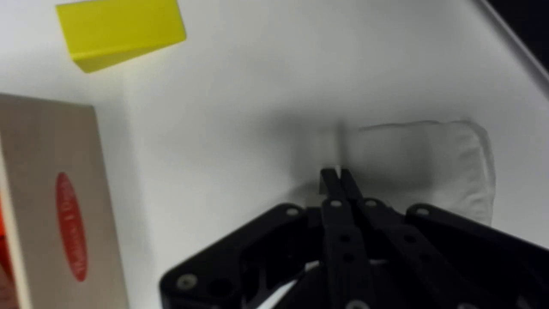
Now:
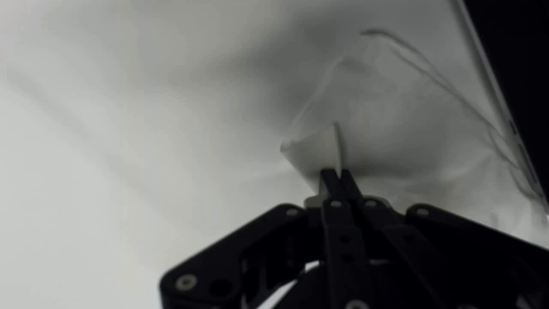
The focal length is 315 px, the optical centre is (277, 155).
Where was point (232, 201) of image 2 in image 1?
out of view
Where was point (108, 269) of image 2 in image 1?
out of view
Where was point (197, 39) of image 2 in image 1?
hidden
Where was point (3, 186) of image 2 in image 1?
out of view
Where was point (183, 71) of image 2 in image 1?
hidden
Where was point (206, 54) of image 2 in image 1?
hidden
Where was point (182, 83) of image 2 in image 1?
hidden
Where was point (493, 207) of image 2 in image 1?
out of view
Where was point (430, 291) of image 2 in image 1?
on the gripper
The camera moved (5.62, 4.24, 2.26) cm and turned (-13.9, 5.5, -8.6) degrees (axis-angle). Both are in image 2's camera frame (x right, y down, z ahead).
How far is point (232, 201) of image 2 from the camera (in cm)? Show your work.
In image 1: out of view, so can't triangulate
Estimated depth ≈ 19.0 cm
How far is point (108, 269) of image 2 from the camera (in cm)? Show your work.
In image 1: out of view, so can't triangulate
Estimated depth ≈ 20.8 cm
